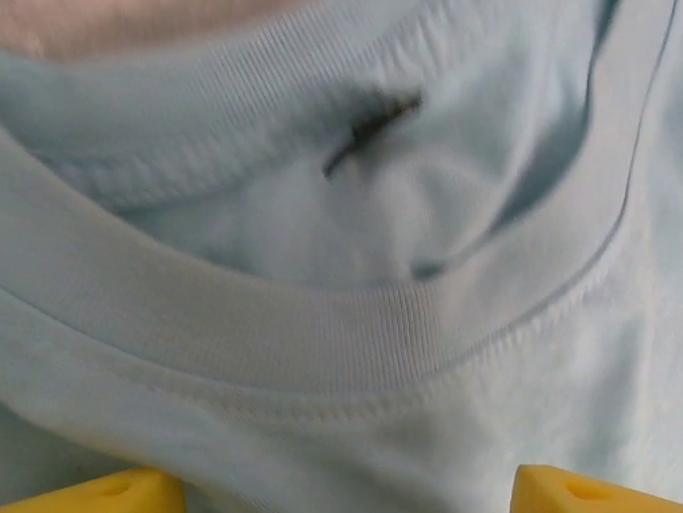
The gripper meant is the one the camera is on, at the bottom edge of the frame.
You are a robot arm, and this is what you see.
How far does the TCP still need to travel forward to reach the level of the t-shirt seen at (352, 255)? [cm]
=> ~3.8 centimetres
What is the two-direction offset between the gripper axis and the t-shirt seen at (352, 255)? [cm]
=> right by 0.1 centimetres, up by 3.0 centimetres
